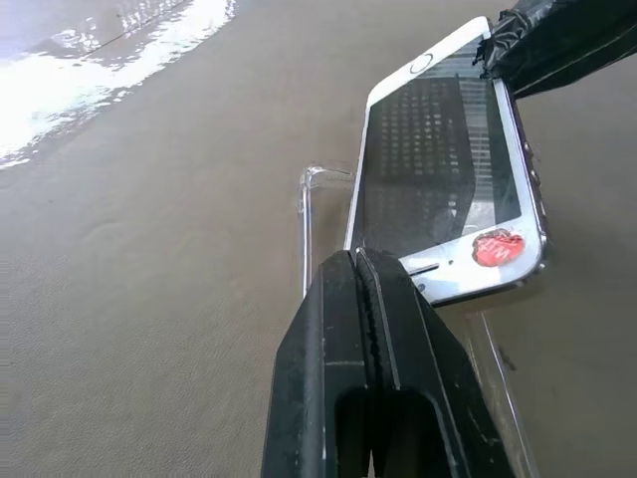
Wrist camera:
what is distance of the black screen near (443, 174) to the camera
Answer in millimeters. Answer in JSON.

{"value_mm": 117}

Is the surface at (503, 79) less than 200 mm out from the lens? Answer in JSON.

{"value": true}

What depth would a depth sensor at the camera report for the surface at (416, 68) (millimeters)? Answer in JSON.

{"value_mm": 151}

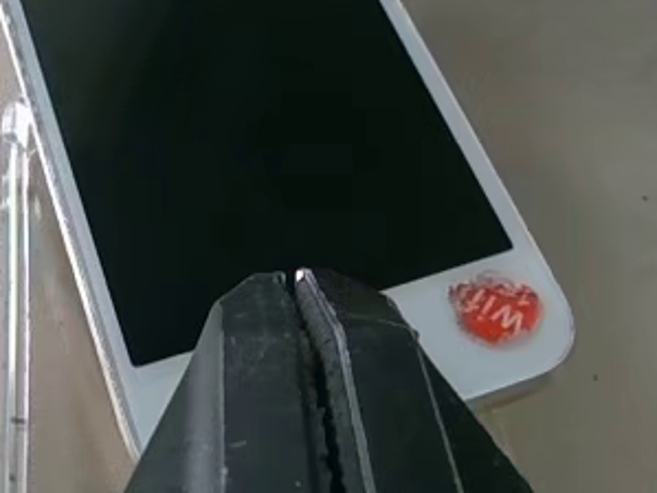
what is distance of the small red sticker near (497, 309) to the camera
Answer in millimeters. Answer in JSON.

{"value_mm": 114}

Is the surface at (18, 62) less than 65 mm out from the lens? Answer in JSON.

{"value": false}

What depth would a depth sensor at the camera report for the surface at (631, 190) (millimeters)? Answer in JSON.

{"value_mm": 146}

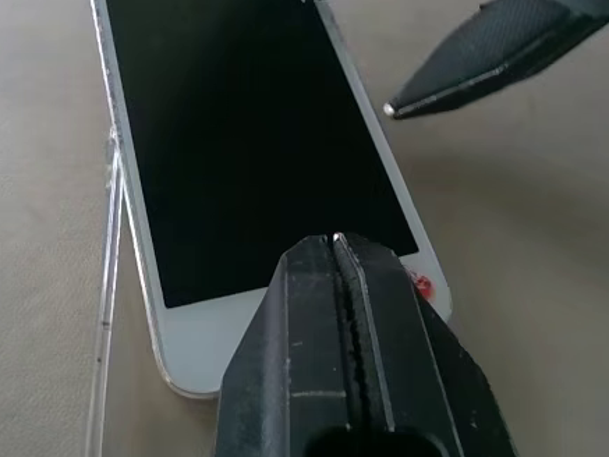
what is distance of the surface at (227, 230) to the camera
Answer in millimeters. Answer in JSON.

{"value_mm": 108}

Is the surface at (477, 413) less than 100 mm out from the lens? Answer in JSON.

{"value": true}

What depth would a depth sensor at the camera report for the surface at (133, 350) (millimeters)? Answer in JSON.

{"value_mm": 103}

